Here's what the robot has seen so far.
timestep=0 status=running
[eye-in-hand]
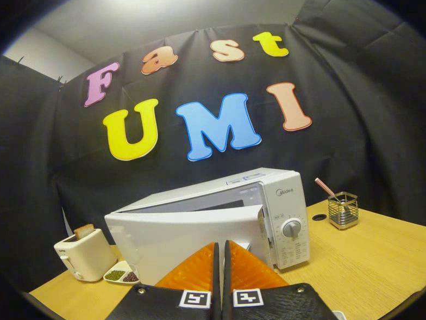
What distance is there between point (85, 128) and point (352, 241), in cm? 125.3 cm
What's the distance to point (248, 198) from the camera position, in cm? 31.8 cm
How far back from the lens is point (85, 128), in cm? 79.6 cm
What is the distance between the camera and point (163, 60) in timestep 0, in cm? 82.8 cm
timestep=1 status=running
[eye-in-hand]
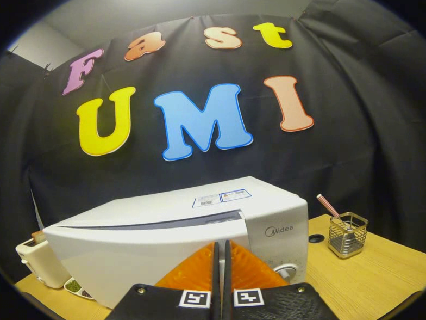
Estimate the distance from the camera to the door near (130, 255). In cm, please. 14.2 cm
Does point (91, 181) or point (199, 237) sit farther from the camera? point (91, 181)
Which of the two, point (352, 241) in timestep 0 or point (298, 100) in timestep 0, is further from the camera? point (298, 100) in timestep 0
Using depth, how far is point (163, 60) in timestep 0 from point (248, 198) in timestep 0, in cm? 95.4 cm
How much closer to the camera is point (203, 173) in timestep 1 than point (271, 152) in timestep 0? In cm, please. 11.3 cm
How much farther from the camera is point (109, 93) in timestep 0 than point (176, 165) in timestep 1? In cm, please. 19.0 cm
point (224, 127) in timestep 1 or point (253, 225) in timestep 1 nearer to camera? point (253, 225) in timestep 1
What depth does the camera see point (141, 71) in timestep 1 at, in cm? 65.6 cm
